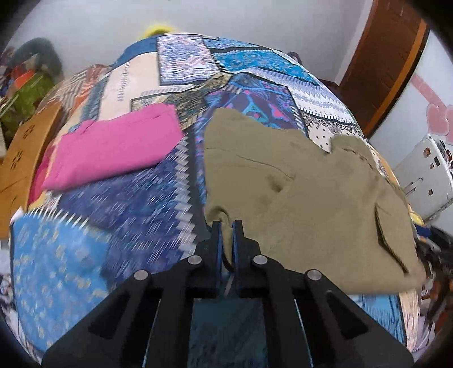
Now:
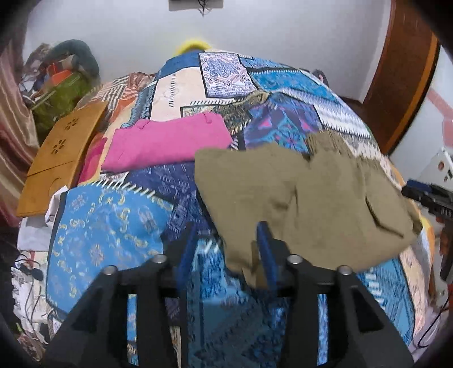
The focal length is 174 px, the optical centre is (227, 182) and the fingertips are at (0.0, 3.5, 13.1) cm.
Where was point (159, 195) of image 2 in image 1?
[93, 223]
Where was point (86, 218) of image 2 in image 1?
[32, 253]
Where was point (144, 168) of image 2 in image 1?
[81, 187]
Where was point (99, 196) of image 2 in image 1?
[38, 228]
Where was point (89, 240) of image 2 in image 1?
[39, 280]
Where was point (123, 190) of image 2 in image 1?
[55, 221]
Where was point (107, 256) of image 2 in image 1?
[54, 299]
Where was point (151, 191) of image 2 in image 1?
[84, 219]
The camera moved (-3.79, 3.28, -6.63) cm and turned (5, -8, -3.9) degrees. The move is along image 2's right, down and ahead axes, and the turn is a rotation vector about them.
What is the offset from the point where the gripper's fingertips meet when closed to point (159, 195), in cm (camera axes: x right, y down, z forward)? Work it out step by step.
Match in image 1: (93, 223)
Lens distortion: too large to triangulate
Depth by eye: about 22.9 cm
Right of the camera: about -9.4 cm
Down from the camera: about 1.8 cm
From the fingertips = (right, down, depth) - fingertips = (-9.4, 1.8, 22.9) - (0.0, 3.5, 13.1) = (-9.4, -1.7, 9.8) cm
If I closed now, would that point be between the fingertips? no
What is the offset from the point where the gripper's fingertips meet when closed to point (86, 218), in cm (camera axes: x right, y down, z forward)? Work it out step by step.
Match in image 1: (32, 253)
Lens distortion: too large to triangulate
Depth by eye: about 18.4 cm
Right of the camera: about -20.2 cm
Down from the camera: about 5.1 cm
From the fingertips = (right, down, depth) - fingertips = (-20.2, 5.1, 18.4) - (0.0, 3.5, 13.1) = (-20.2, 1.6, 5.3) cm
If I closed now, would that point be between the fingertips? no
